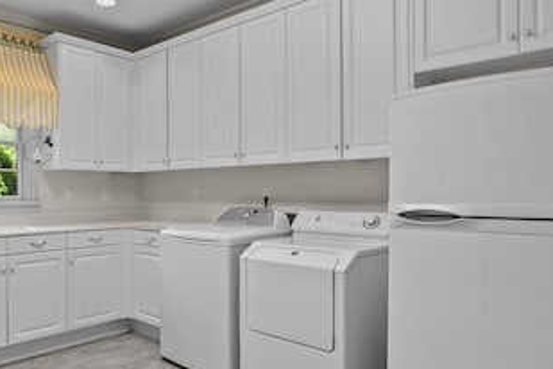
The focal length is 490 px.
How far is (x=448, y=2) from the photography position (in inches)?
105

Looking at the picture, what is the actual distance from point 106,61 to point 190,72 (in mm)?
829

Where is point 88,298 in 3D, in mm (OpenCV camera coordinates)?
(-1437, 863, 3539)

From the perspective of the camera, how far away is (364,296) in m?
2.61

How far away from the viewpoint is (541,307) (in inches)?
77.5

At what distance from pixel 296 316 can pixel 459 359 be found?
0.79 metres

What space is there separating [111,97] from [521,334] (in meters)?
3.40

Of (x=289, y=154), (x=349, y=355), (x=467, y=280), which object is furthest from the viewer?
(x=289, y=154)

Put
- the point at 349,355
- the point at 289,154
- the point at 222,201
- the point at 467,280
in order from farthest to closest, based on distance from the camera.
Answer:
the point at 222,201, the point at 289,154, the point at 349,355, the point at 467,280

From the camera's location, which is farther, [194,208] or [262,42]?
[194,208]

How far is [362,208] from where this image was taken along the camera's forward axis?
335 centimetres

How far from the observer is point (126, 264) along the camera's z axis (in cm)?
381

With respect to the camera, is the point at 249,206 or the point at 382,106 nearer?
the point at 382,106

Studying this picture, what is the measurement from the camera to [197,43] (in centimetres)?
381

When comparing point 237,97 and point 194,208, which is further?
point 194,208

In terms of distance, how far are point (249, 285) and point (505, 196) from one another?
1397mm

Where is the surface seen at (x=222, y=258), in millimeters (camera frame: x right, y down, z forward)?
(-347, 450, 2971)

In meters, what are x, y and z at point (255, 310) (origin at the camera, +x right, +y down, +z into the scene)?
(-0.14, 0.71, 2.81)

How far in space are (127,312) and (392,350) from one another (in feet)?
7.50

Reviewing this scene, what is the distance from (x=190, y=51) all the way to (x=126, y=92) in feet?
2.58

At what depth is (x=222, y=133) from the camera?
3672 mm

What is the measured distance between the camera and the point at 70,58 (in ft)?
12.4

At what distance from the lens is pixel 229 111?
3.63m
